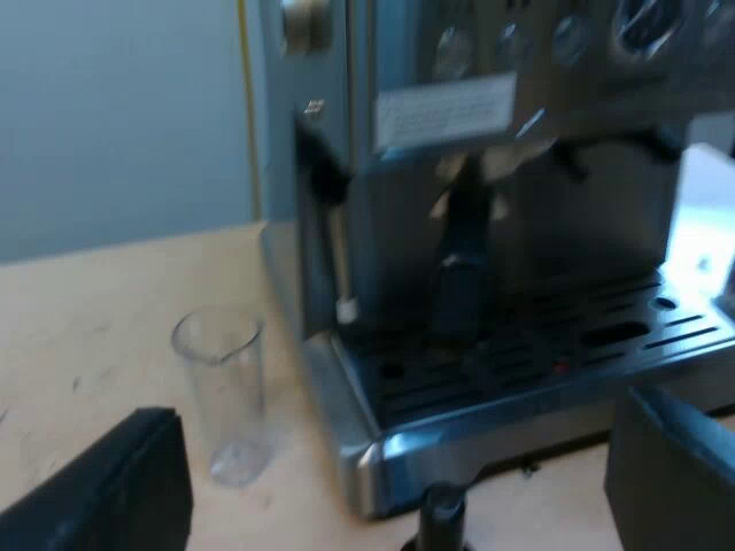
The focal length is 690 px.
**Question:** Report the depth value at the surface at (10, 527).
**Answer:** I'd estimate 7.9 centimeters.

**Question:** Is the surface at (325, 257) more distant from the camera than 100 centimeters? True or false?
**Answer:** false

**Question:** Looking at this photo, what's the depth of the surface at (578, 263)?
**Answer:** It's about 55.7 centimeters away.

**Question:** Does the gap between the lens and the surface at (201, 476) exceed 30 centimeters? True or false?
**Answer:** true

